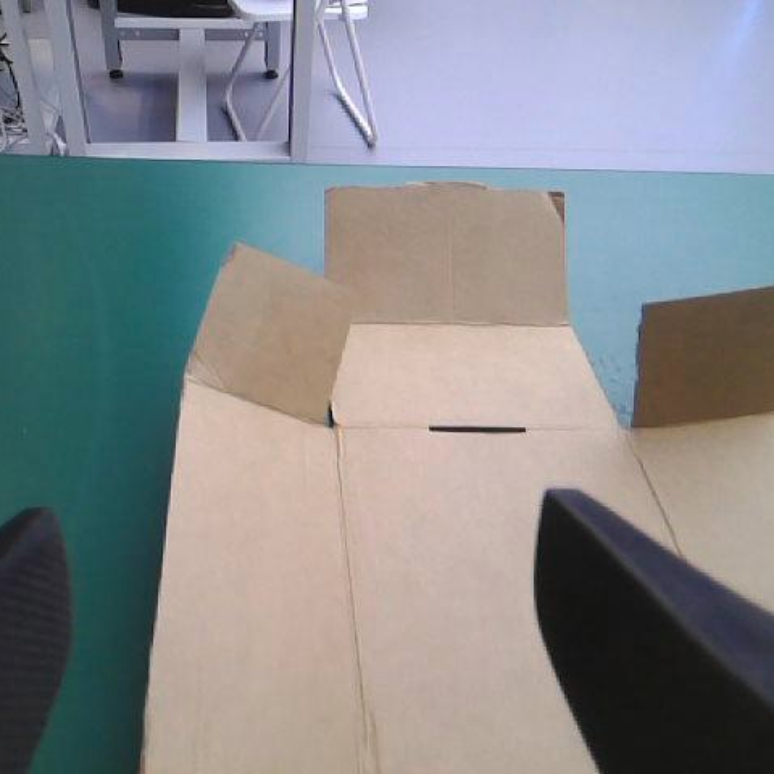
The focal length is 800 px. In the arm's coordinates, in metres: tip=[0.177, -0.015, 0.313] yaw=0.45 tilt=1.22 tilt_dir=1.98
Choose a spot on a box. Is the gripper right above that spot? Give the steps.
Box: pixel (461, 534)
Going straight down, the gripper lands: below the picture
Gap right in the picture ≈ 0.115 m
Gap up in the picture ≈ 0.193 m
Picture right, in the arm's axes = (cos(yaw), sin(yaw)) = (cos(0.45), sin(0.45)) = (0.900, 0.435)
Picture up, in the arm's axes = (-sin(yaw), cos(yaw)) = (-0.435, 0.900)
Move = gap right × picture right + gap up × picture up = 0.115 × (0.900, 0.435) + 0.193 × (-0.435, 0.900) = (0.020, 0.224) m
Target = tip + move = (0.177, -0.015) + (0.020, 0.224) = (0.197, 0.209) m
Length of the move = √(0.020² + 0.224²) = 0.225 m
Lined up (within 0.02 m)? 0.225 ≥ 0.02, so no
